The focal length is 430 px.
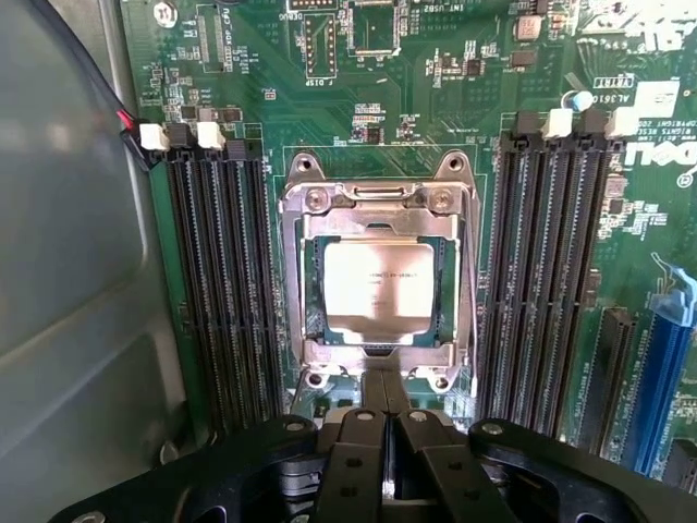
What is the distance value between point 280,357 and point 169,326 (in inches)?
2.05

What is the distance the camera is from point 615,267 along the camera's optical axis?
0.544 ft

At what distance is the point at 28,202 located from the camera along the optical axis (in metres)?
0.115

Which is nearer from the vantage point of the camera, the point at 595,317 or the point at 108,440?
the point at 108,440

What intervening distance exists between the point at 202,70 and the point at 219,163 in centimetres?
3.4

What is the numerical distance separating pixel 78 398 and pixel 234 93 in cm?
11.7

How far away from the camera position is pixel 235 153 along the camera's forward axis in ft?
0.470

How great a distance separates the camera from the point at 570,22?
0.140 meters

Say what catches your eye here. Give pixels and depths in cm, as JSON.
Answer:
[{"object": "cpu", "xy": [378, 283], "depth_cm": 16.8}, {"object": "metal-framed socket", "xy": [376, 201], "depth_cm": 16.0}]

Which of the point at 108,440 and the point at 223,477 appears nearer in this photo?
the point at 223,477

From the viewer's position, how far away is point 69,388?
13.2cm

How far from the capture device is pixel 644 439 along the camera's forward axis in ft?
0.591

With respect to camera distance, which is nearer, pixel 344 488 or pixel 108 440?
pixel 344 488

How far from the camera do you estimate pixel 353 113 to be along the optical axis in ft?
0.508

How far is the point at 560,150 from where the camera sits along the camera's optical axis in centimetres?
14.1

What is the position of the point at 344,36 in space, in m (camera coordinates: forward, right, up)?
(0.147, -0.001, 0.079)

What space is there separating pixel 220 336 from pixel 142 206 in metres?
0.063

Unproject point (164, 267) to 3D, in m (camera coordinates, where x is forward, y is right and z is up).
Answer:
(0.181, -0.077, 0.000)
